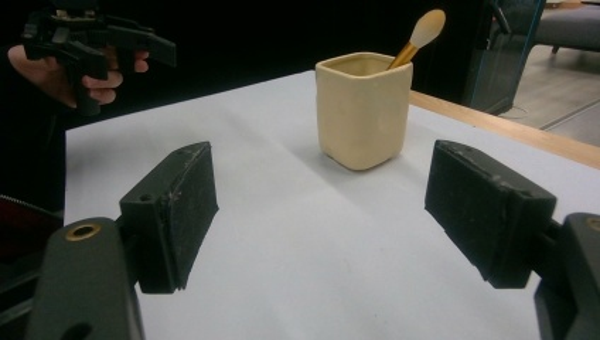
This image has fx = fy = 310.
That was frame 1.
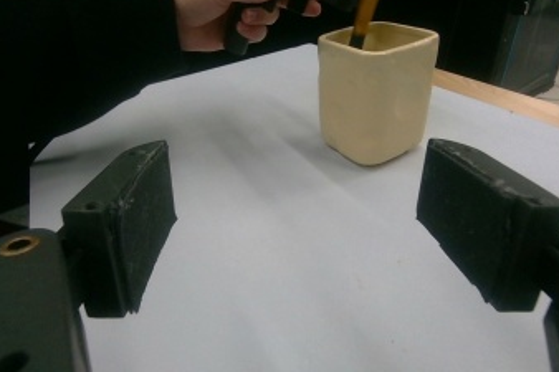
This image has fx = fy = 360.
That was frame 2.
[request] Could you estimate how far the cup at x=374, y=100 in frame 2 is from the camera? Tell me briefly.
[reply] About 29.6 cm.
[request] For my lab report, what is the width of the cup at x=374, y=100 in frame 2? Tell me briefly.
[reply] I'd put it at 9.8 cm.
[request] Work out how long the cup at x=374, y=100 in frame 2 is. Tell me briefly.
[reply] Estimated 13.9 cm.
